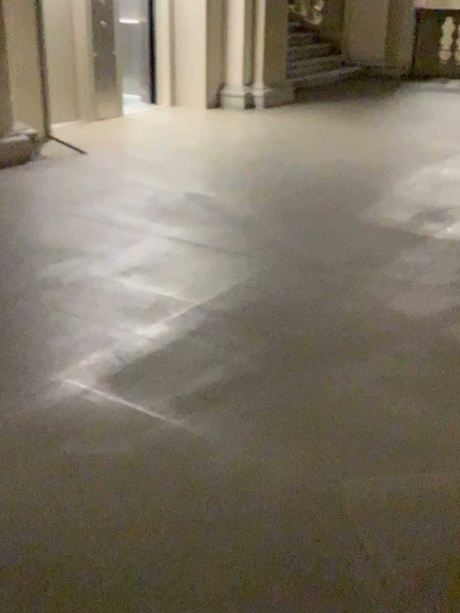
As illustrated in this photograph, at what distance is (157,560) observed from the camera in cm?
177

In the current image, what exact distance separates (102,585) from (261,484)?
1.73 feet

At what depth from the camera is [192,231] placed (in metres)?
4.06

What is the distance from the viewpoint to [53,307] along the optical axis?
3.08 m

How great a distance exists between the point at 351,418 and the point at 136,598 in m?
0.94

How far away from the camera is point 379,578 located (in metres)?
1.74

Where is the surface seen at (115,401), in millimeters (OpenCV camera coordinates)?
(-369, 305, 2425)

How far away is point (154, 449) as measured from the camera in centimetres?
218

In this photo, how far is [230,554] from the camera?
1.80m

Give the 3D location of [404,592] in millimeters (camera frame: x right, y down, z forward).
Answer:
(385, 631, 1701)

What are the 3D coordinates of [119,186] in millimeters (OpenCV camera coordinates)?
(-737, -801, 4914)

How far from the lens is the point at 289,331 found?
9.57 ft

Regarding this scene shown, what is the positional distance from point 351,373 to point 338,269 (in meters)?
1.02

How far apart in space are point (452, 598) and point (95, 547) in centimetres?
82

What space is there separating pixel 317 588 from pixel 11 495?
32.3 inches

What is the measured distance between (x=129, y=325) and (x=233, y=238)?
1171 mm

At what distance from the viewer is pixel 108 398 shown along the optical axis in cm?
244

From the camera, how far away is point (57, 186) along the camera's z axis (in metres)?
4.92
